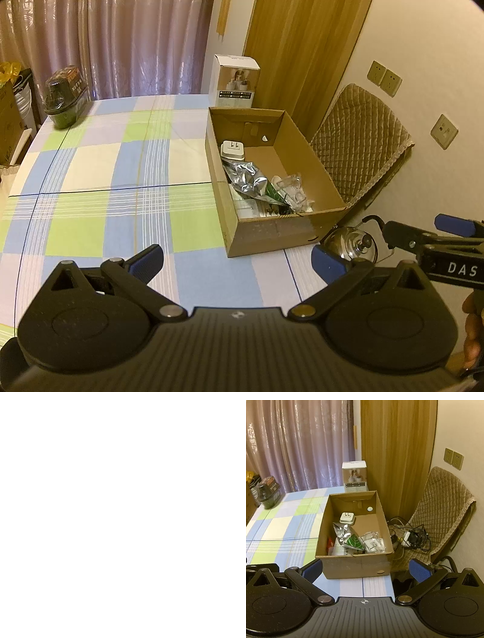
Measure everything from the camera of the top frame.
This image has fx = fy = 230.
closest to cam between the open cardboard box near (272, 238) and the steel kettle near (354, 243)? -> The open cardboard box
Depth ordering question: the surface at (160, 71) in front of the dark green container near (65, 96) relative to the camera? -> No
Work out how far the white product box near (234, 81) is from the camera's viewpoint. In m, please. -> About 0.666 m
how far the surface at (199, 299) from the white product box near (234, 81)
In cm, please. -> About 62.7 cm
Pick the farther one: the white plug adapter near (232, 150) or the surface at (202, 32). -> The surface at (202, 32)
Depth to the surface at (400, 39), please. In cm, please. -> About 53.8 cm
